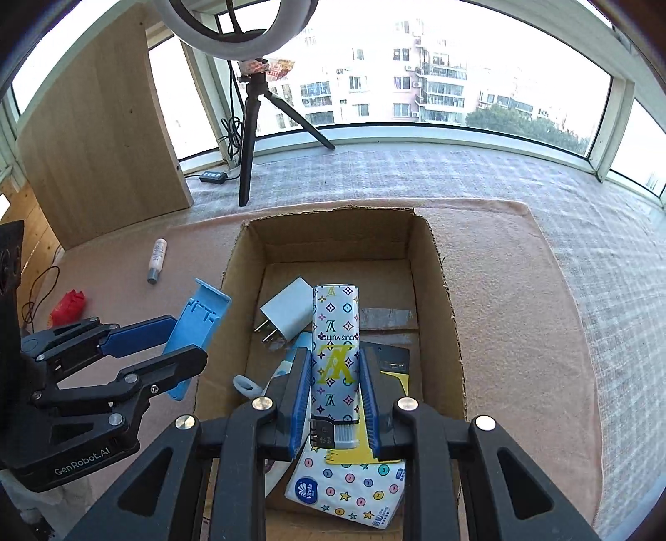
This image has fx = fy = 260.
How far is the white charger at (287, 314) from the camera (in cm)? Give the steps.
Physical span ≈ 3.8 cm
Edge pixels: (272, 297), (301, 331)
Span in the image = √((301 − 272)² + (331 − 297)²) = 45 px
Distance = focal length × physical span / span in the image = 260 × 3.8 / 45 = 22.0 cm
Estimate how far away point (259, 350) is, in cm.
22.7
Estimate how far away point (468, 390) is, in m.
0.19
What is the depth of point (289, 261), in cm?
27.4
